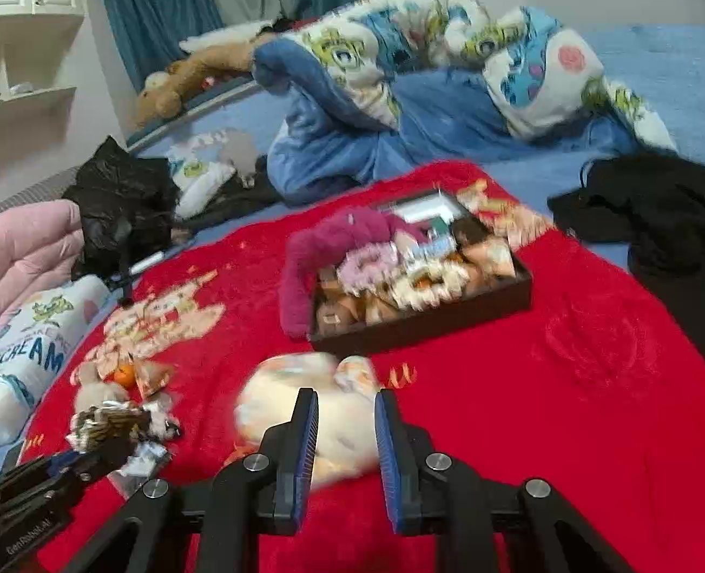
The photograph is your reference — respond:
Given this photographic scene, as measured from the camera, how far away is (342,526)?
0.550 feet

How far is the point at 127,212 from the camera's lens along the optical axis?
952 millimetres

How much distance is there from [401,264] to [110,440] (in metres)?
0.276

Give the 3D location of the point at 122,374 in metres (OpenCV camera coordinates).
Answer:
(-0.309, 0.112, 0.359)

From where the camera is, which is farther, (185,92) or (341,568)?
(185,92)

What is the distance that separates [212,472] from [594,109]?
108.7 centimetres

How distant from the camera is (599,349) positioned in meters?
0.206

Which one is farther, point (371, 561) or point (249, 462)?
point (371, 561)

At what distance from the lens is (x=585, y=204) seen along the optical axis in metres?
0.410

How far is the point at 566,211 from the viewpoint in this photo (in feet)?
1.388

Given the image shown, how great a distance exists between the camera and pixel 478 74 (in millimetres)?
800

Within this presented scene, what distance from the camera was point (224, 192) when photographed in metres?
1.290

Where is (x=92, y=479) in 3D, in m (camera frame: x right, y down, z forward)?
(-0.149, 0.106, 0.121)

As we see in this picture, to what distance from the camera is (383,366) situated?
283 millimetres

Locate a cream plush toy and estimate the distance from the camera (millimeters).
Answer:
[341, 422], 158 millimeters

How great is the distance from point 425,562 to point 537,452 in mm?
97

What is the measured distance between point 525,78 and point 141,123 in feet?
5.144
